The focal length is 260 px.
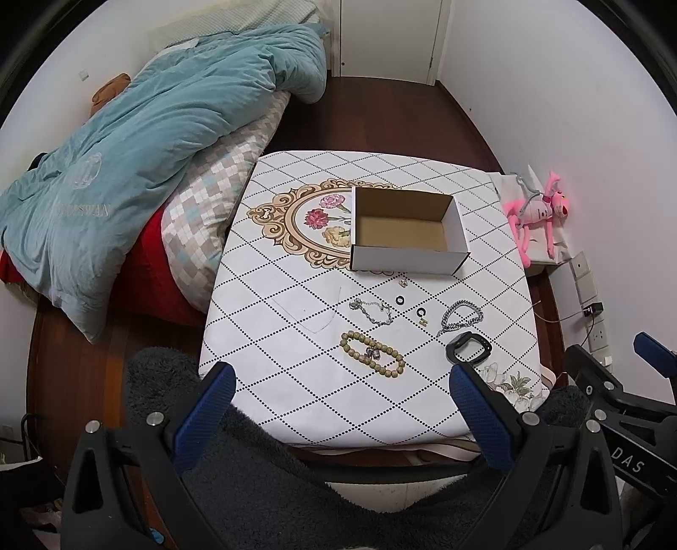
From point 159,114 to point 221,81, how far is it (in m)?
0.189

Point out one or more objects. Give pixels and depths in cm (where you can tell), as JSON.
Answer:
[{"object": "beaded bracelet", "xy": [372, 353]}, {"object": "dark fuzzy cover", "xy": [339, 499], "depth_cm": 24.4}, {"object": "black band", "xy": [469, 346]}, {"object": "patterned table", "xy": [296, 381], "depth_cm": 34.0}, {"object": "teal duvet", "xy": [140, 169], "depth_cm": 33.3}, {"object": "thick silver chain bracelet", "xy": [462, 315]}]

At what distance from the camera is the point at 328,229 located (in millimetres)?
448

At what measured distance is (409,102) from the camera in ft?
5.027

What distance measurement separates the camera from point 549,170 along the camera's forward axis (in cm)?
72.5

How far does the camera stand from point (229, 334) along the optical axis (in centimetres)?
36.4

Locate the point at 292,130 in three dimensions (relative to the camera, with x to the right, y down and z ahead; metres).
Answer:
(-0.288, -0.927, 1.306)

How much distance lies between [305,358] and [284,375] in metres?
0.038

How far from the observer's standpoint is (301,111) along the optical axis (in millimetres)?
1415

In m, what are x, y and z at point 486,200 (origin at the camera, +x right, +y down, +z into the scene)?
(0.328, -0.197, 0.495)

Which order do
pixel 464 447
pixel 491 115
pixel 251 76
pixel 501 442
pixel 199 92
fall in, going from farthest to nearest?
pixel 491 115
pixel 251 76
pixel 199 92
pixel 464 447
pixel 501 442

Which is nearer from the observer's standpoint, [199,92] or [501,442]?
[501,442]

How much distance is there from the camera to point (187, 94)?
15.11 inches

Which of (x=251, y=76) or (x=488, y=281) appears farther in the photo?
(x=251, y=76)

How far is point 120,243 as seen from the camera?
1.148 ft

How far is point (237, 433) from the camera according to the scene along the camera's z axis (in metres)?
0.276

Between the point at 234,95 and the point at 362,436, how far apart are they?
28.56 inches

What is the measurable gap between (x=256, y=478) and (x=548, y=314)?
1.108 m
